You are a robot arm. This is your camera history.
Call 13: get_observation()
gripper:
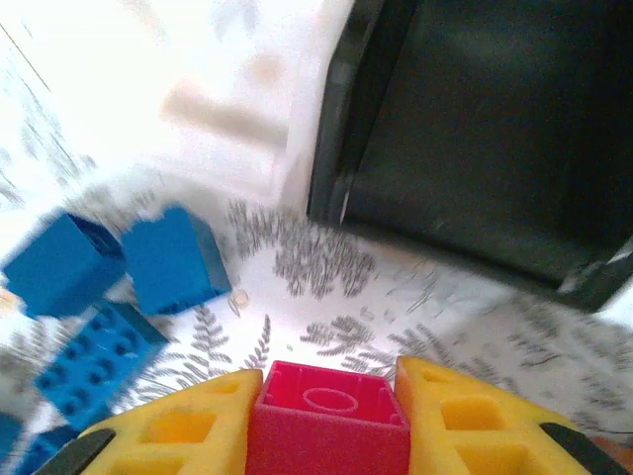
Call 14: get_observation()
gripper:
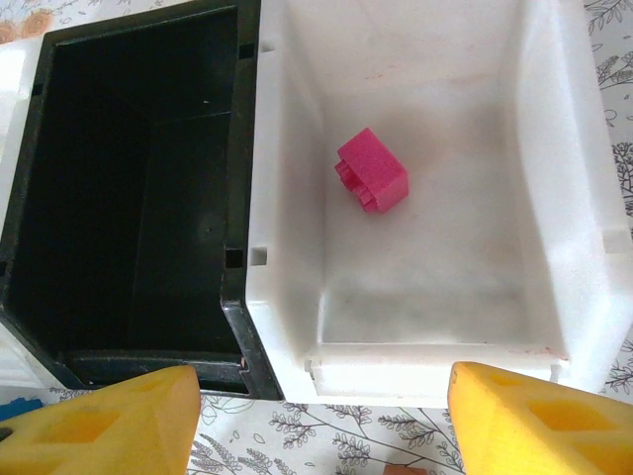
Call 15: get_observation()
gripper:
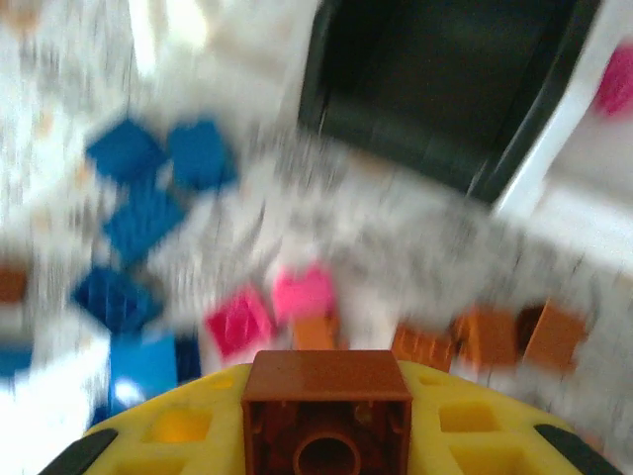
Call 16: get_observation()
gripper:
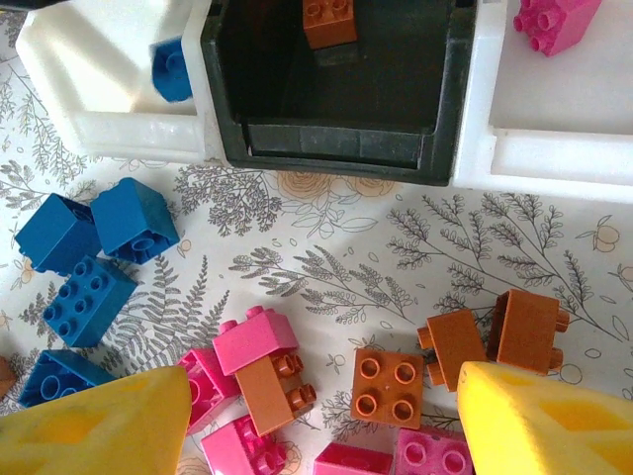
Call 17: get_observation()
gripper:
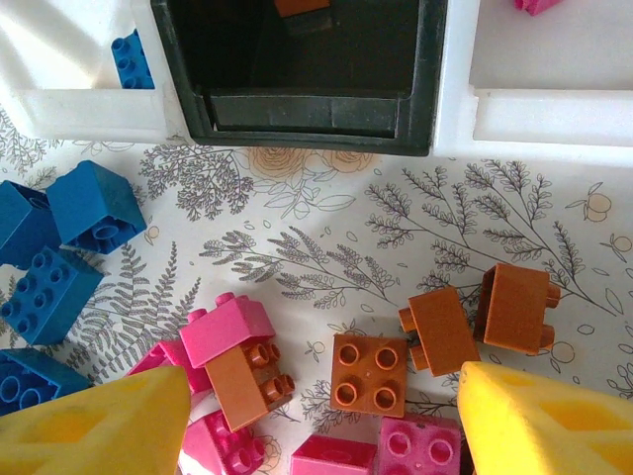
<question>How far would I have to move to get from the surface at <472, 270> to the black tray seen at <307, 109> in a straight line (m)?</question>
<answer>About 0.11 metres.</answer>
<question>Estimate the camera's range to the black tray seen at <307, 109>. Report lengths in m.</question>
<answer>About 0.18 metres.</answer>
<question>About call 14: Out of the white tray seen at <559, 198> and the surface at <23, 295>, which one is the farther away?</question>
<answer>The surface at <23, 295>.</answer>
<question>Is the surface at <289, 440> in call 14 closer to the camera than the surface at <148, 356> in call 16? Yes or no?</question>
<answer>Yes.</answer>
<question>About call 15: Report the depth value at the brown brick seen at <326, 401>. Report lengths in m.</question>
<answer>About 0.07 metres.</answer>
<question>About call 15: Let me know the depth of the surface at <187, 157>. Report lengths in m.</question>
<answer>About 0.23 metres.</answer>
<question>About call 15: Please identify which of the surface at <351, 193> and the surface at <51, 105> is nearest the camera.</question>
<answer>The surface at <351, 193>.</answer>
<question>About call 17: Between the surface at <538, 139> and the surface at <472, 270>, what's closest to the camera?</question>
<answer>The surface at <538, 139>.</answer>
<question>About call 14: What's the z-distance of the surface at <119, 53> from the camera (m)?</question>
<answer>About 0.20 metres.</answer>
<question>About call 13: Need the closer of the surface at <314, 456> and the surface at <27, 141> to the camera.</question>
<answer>The surface at <314, 456>.</answer>
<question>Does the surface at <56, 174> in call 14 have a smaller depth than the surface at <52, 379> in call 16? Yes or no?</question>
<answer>Yes.</answer>
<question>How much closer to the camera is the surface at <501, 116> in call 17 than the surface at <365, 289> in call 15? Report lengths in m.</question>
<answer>0.08 metres.</answer>
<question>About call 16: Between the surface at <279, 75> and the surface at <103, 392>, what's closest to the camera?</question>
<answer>The surface at <103, 392>.</answer>
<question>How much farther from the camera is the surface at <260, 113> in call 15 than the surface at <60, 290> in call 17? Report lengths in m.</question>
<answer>0.06 metres.</answer>
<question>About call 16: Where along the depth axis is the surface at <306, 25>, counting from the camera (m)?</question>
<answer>About 0.24 metres.</answer>
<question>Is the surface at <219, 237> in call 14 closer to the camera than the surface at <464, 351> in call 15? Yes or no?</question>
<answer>No.</answer>
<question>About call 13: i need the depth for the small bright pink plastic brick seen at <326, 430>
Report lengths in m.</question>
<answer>About 0.07 metres.</answer>
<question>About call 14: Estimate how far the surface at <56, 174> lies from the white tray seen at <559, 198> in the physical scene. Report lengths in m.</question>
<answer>About 0.22 metres.</answer>
